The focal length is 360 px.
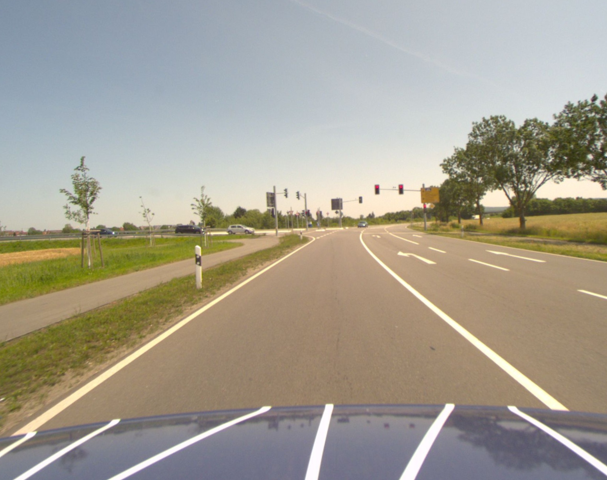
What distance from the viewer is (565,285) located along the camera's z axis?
8.02m

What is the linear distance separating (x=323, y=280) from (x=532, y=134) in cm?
3246

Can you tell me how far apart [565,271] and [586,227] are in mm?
25317

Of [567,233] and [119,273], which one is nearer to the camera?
[119,273]

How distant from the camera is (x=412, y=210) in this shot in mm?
66905

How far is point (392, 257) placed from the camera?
15504 millimetres

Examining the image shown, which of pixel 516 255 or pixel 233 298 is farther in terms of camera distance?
pixel 516 255

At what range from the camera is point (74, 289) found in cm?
1198

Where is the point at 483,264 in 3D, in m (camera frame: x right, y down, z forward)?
(6.36, 0.86, 12.11)

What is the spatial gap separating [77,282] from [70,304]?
4.64 m

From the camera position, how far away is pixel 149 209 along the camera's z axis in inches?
1420

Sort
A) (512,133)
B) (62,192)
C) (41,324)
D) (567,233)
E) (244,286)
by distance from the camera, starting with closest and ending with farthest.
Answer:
1. (41,324)
2. (244,286)
3. (62,192)
4. (567,233)
5. (512,133)

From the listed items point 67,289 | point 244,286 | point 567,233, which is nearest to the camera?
point 244,286

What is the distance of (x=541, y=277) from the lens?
919 centimetres

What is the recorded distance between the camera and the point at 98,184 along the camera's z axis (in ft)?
54.6

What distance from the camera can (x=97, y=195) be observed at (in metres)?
15.9

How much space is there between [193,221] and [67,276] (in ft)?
227

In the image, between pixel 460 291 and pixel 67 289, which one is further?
pixel 67 289

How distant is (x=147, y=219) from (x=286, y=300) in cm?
3162

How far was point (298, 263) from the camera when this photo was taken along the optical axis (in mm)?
14347

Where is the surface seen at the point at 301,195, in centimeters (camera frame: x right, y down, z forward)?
(-6, -681, 5372)

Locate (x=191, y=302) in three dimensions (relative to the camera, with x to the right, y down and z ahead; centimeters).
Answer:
(-237, 133, 798)

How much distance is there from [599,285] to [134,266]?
58.3ft
